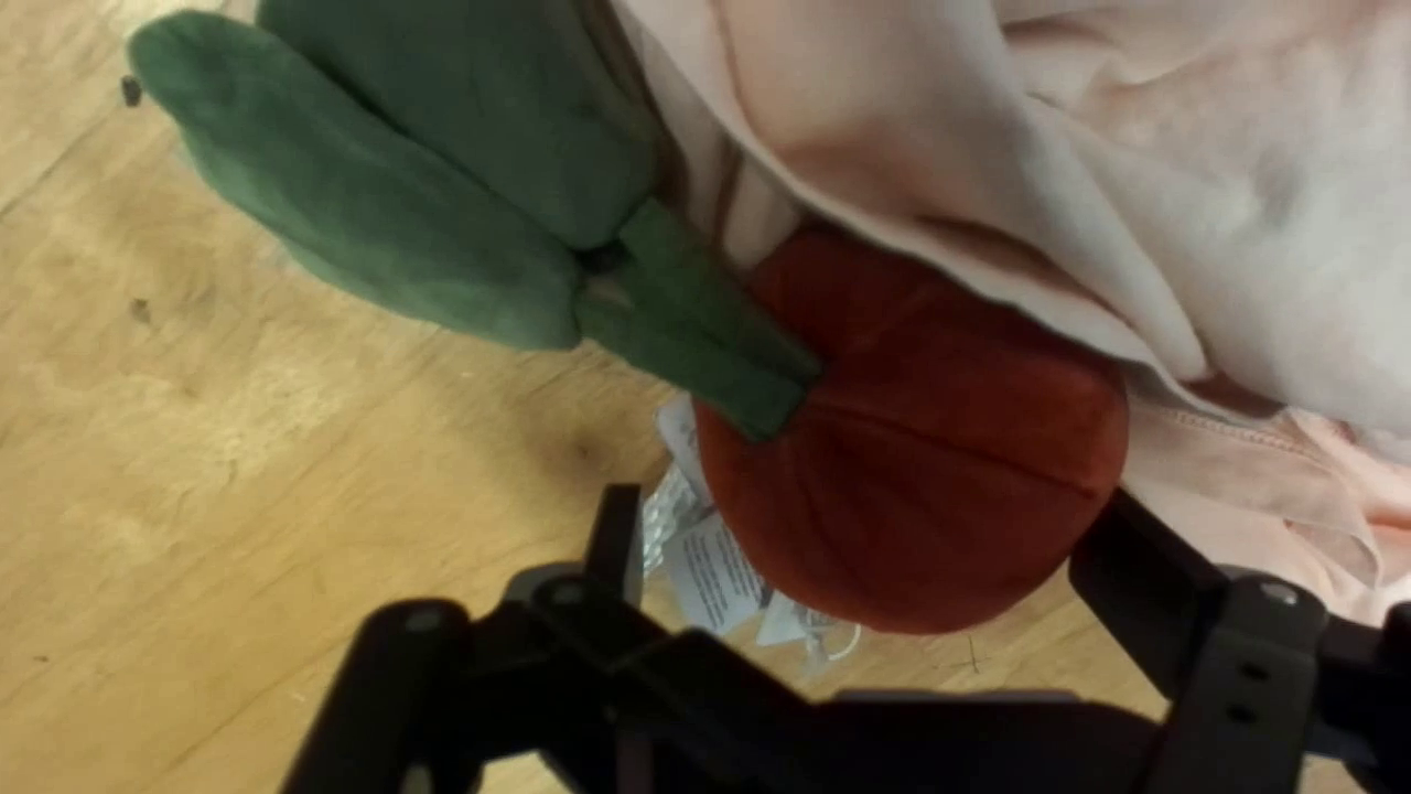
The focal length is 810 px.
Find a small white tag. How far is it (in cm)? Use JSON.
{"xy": [718, 586], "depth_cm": 19.5}
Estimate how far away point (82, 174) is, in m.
0.18
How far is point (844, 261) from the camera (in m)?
0.14
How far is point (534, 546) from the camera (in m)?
0.20
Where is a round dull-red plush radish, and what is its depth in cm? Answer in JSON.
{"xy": [923, 492], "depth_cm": 13.3}
